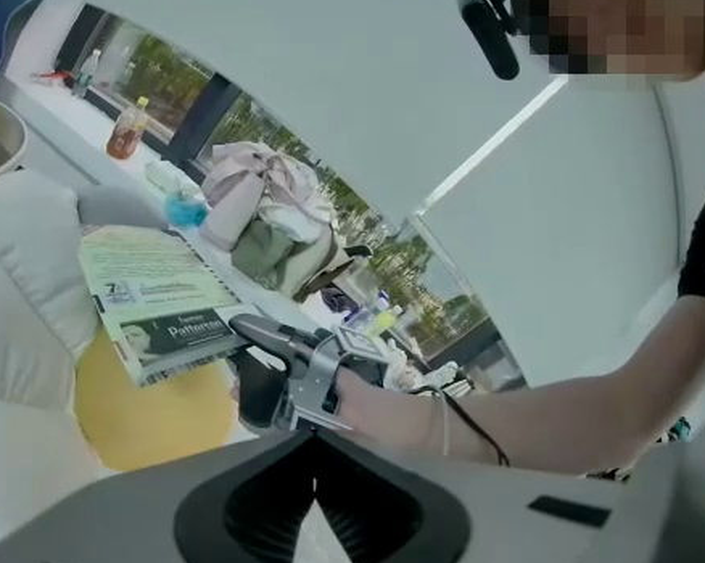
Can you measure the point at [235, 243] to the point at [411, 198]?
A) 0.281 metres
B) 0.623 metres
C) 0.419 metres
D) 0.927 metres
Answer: B
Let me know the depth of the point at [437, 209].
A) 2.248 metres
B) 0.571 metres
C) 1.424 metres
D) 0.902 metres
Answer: D
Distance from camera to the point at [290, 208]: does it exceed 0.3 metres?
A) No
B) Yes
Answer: B
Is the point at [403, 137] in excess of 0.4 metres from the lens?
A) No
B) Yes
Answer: B
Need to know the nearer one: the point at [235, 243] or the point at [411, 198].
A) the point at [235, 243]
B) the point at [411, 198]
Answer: A
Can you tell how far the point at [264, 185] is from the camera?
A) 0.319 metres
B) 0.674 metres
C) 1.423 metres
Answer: B
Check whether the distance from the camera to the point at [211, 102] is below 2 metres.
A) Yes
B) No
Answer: A
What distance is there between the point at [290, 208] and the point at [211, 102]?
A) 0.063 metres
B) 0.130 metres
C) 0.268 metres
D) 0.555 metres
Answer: D
